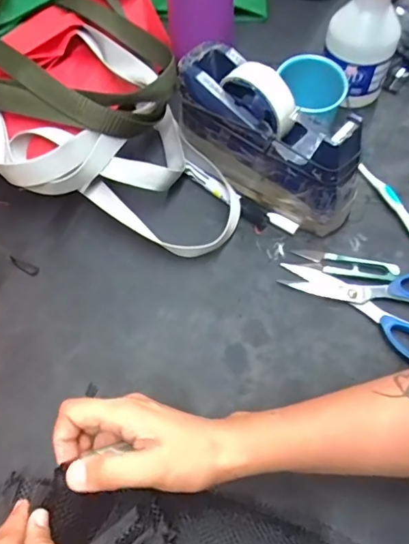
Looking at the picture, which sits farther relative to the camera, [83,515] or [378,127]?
[378,127]

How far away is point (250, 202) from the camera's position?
507 mm

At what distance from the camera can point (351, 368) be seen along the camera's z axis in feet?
1.407

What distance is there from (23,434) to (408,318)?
0.359m

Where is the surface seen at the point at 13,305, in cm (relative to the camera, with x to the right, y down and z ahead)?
(-18.6, 3.2, 46.3)

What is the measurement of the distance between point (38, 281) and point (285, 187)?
0.866ft

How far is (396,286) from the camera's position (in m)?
0.455

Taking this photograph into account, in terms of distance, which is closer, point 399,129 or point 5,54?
point 5,54

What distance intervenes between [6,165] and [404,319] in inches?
15.33

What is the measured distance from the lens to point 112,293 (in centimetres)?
46.9

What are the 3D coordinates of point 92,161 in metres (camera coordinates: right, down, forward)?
(-0.112, -0.110, 0.471)

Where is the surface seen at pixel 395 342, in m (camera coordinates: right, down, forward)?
(0.170, 0.063, 0.432)

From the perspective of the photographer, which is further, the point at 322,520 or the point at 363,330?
the point at 363,330

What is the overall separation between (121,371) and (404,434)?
0.773ft

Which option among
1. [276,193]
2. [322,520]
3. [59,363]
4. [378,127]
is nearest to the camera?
[322,520]

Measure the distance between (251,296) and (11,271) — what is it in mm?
242

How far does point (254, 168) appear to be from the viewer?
0.482 m

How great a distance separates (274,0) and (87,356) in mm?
600

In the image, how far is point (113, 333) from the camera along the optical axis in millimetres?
452

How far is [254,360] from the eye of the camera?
0.436 metres

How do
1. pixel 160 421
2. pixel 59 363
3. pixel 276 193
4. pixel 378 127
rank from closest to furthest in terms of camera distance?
1. pixel 160 421
2. pixel 59 363
3. pixel 276 193
4. pixel 378 127

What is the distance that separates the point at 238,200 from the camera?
1.645ft

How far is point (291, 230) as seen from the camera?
497 mm
